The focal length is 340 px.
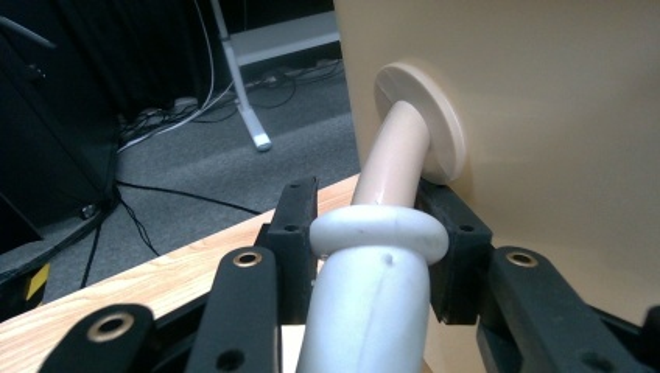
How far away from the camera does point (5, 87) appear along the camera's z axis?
3.065ft

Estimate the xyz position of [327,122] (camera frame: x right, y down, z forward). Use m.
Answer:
(-0.017, -0.315, 1.630)

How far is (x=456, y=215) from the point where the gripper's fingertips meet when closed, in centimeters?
3.7

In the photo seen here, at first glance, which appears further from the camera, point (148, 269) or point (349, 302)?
point (148, 269)

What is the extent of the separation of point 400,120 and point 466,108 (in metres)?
0.017

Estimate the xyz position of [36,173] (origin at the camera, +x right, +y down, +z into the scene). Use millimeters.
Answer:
(-970, -46, 1104)

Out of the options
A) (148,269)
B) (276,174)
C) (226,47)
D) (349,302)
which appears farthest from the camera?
(226,47)

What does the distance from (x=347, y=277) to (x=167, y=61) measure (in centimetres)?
196.0

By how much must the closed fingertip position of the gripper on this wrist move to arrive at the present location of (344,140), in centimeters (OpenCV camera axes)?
(5.1, -21.5, 139.3)

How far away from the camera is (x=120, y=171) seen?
1.491 m

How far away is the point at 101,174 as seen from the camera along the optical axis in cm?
126.6

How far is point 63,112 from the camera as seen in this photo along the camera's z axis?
3.686ft

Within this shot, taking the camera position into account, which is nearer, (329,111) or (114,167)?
(114,167)

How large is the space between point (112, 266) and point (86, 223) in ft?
0.820

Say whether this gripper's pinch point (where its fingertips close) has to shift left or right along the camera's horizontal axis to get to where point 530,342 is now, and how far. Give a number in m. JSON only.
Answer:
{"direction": "right", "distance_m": 0.023}

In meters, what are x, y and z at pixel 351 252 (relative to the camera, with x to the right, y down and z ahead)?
(0.004, 0.014, 0.071)

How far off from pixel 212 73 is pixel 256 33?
1.078 ft

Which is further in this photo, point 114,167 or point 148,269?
point 114,167

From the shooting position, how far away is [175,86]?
1.807m

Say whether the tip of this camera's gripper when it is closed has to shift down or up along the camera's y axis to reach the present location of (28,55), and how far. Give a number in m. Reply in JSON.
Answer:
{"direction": "up", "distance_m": 0.393}

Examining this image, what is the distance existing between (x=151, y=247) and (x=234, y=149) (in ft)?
1.835

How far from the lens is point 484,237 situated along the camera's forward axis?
0.076 m

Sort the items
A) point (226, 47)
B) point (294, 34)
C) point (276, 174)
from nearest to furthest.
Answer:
point (276, 174), point (226, 47), point (294, 34)

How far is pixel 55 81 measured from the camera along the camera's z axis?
3.775ft

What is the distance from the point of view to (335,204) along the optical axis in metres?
0.386

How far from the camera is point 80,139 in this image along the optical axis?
1.191 metres

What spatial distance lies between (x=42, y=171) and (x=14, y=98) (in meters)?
0.256
